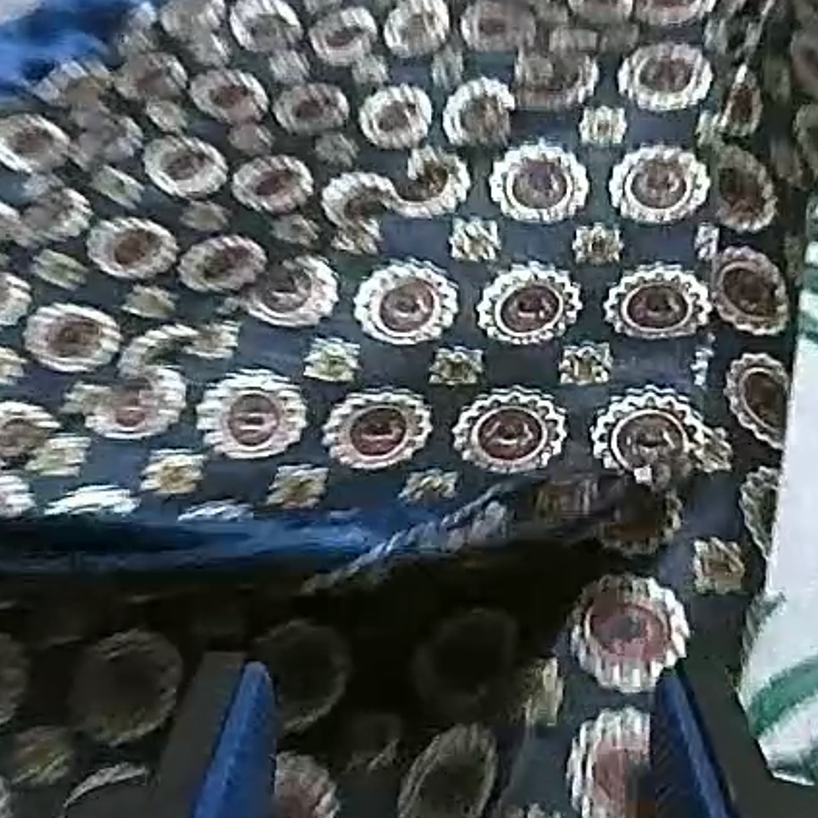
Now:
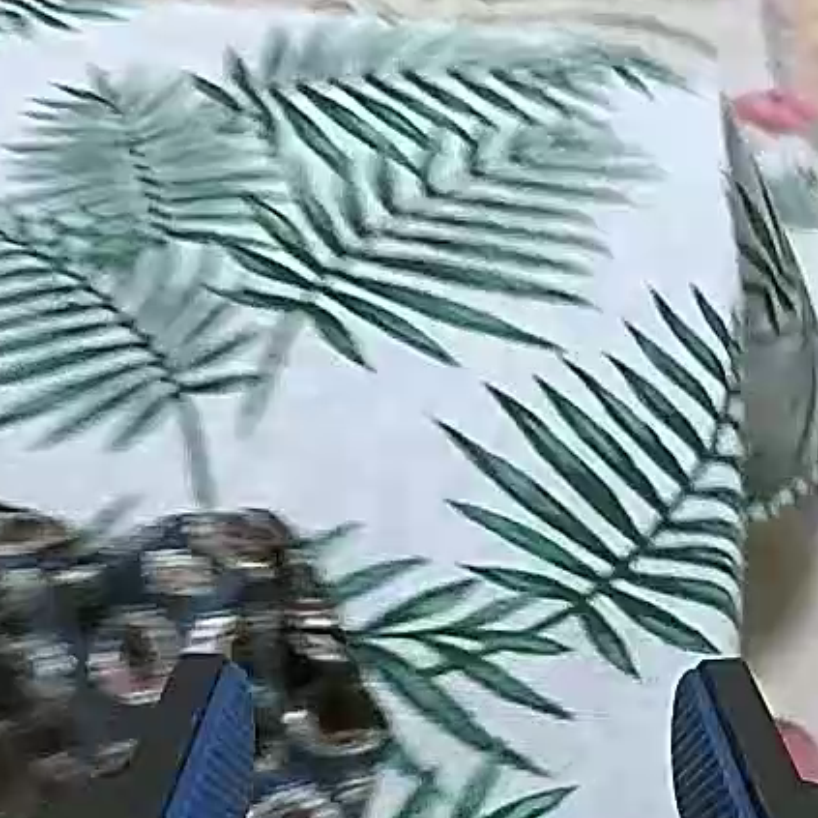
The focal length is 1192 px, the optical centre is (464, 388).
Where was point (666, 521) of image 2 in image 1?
moved
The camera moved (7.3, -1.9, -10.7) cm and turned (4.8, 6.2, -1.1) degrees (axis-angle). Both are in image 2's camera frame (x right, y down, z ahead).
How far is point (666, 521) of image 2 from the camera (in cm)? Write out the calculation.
Same point in image 1: it moved, so can't triangulate
Depth ≈ 24.3 cm
